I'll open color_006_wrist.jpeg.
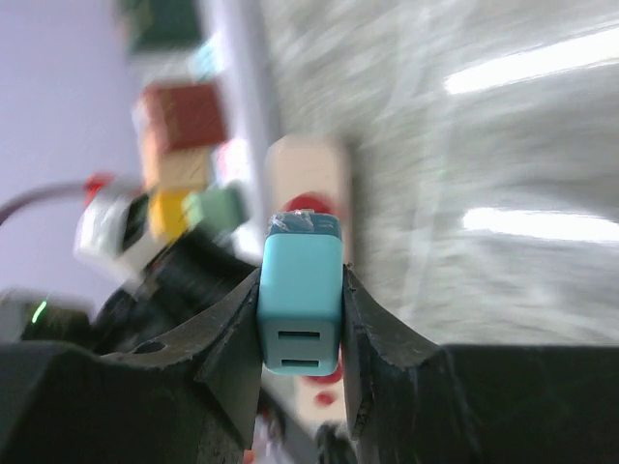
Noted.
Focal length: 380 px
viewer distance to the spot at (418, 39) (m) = 0.179
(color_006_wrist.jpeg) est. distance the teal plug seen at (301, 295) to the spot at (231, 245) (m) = 0.314
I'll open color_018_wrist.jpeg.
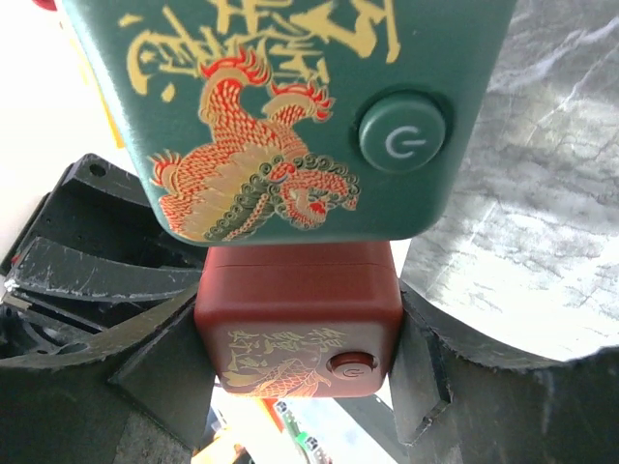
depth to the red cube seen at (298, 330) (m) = 0.100
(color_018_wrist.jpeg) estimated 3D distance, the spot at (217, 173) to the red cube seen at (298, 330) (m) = 0.051
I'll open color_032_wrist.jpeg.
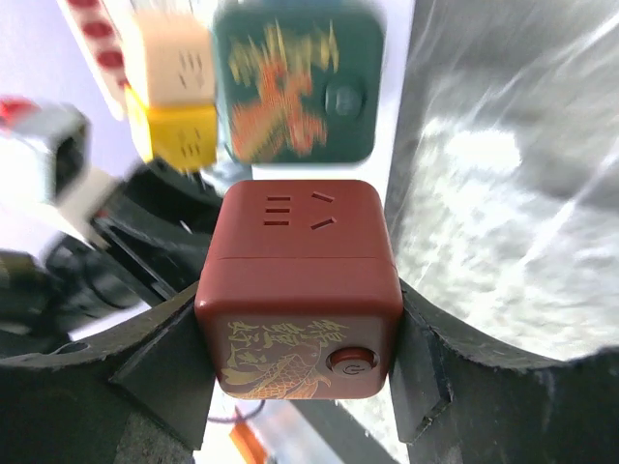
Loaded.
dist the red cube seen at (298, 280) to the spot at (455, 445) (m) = 0.051
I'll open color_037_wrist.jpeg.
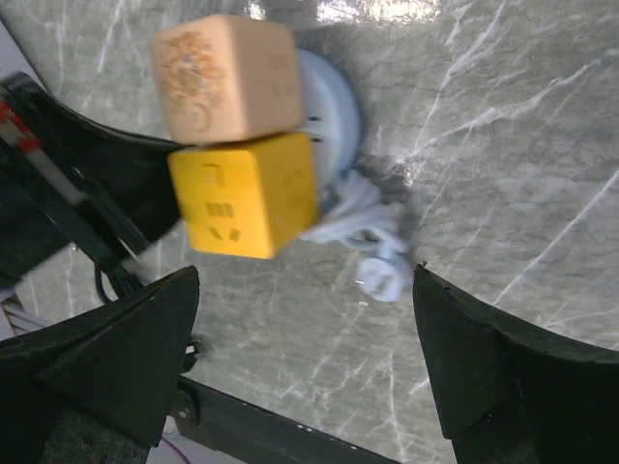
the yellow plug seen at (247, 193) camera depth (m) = 0.193
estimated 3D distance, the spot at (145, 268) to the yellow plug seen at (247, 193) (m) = 0.278
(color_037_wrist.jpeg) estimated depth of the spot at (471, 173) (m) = 0.236
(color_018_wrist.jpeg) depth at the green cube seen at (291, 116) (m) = 0.060
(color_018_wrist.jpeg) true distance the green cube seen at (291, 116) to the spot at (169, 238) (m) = 0.171
